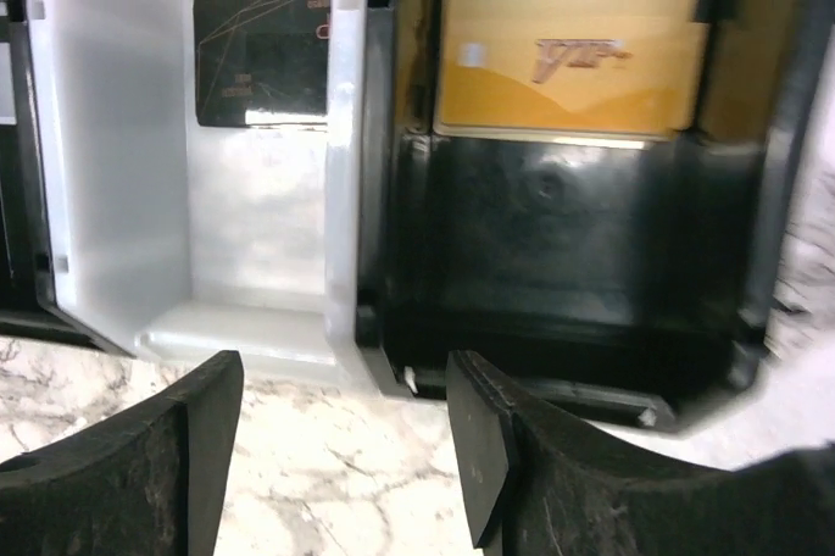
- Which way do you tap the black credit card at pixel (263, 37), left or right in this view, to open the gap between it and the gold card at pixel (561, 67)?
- left
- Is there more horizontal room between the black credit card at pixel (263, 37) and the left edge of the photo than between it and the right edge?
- no
